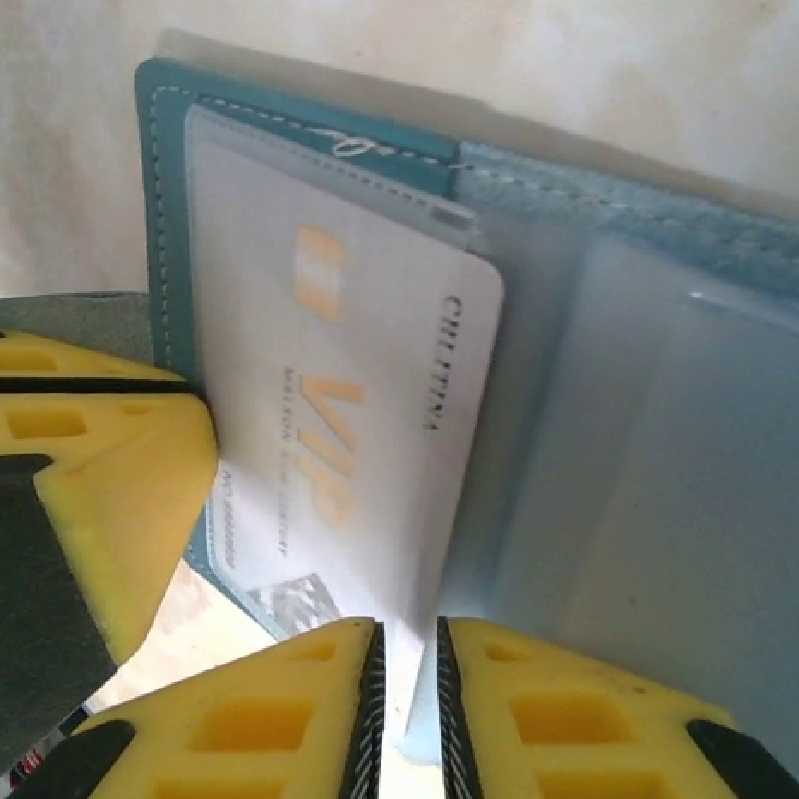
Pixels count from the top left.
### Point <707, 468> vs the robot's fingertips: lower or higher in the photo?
higher

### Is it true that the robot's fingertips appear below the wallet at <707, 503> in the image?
yes

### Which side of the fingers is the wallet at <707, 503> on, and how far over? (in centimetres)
2.9cm right

